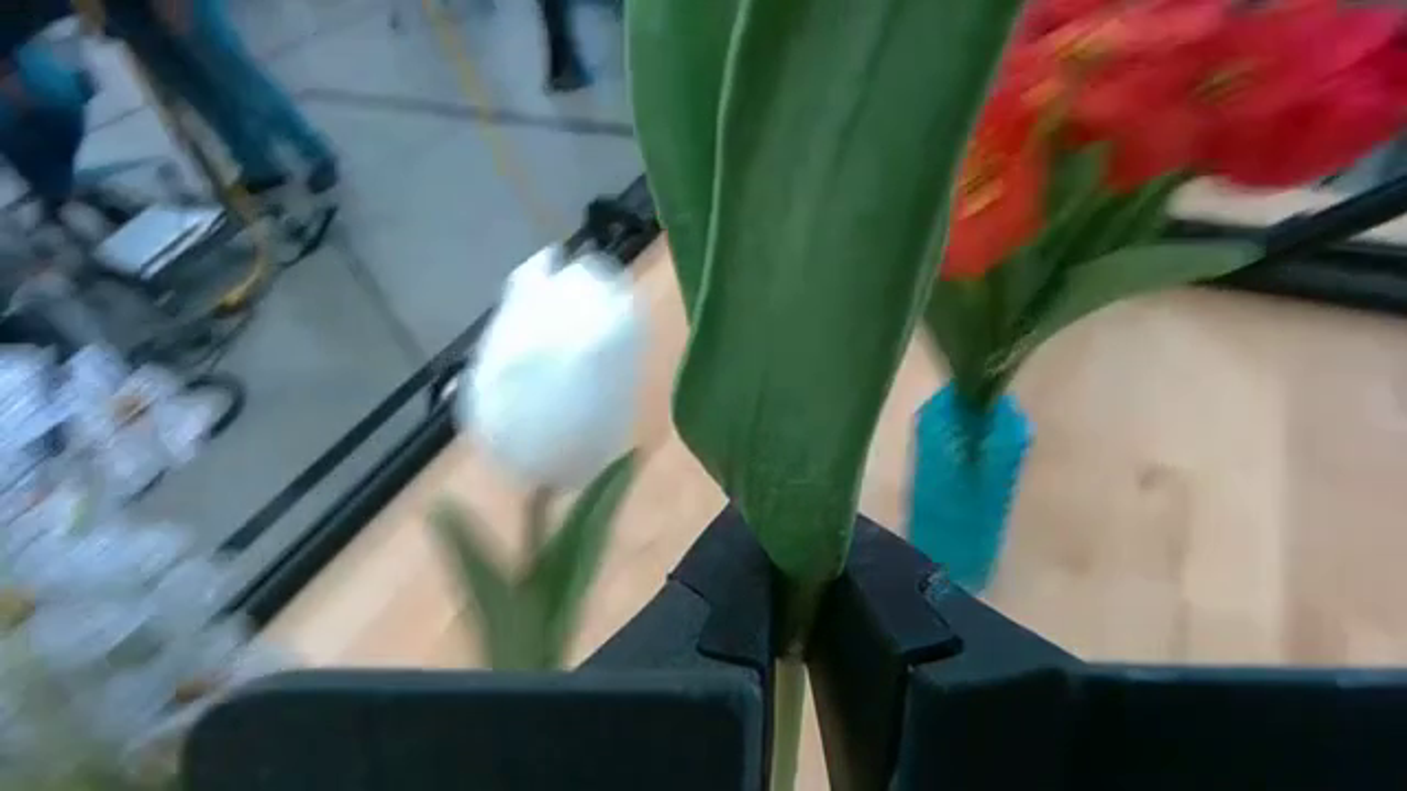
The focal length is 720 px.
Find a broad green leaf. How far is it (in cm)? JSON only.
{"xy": [779, 321], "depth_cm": 7.4}
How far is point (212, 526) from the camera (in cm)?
171.2
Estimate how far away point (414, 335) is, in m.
2.170
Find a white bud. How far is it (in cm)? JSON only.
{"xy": [550, 394], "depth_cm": 12.9}
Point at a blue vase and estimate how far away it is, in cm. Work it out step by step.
Pixel: (970, 442)
Opposite edges: (912, 478), (1012, 497)
Apparent size = sqrt((1012 - 912)^2 + (497 - 478)^2) = 102 px
Actual size: about 4.8 cm
Distance = focal length * actual size / apparent size = 720 * 4.8 / 102 = 33.9 cm
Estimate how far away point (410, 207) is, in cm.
278.6
